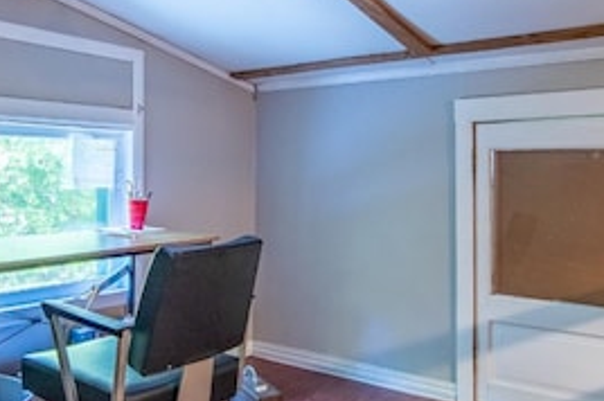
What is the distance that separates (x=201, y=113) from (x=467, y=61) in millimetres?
1471

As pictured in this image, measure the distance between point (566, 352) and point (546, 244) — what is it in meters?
0.49

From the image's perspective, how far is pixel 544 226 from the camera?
3.29 m

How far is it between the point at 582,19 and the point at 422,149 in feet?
3.28

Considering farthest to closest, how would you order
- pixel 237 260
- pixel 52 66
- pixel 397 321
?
pixel 397 321, pixel 52 66, pixel 237 260

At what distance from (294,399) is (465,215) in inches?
49.7

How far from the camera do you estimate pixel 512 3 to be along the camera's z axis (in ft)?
9.11

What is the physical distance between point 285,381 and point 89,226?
1.38 metres

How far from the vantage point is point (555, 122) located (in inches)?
127

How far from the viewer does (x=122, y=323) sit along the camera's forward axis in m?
1.93

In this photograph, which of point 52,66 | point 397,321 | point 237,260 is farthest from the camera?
point 397,321

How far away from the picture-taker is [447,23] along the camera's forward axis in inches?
119

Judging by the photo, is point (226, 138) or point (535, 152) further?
point (226, 138)

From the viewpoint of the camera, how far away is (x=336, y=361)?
12.8ft

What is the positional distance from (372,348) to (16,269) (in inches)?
87.7

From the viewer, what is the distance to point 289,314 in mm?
4086

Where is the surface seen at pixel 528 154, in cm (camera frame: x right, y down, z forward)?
(106, -23, 331)

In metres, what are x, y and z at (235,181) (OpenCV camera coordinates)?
(-0.42, -0.12, 4.06)

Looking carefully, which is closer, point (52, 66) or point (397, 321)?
point (52, 66)

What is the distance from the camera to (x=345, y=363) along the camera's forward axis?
387 centimetres

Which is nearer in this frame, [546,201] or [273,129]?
[546,201]

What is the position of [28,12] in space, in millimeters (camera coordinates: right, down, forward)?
(-1238, -850, 2835)

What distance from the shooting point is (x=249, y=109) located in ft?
13.6
